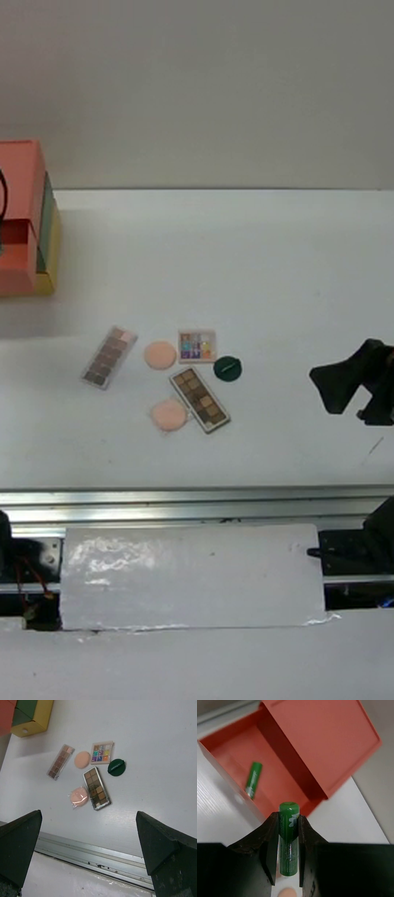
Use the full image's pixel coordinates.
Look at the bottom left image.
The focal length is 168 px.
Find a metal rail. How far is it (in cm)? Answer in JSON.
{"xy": [95, 856], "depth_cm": 45.1}
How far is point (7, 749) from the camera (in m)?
0.817
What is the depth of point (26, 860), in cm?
11.9
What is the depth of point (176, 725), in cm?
42.1
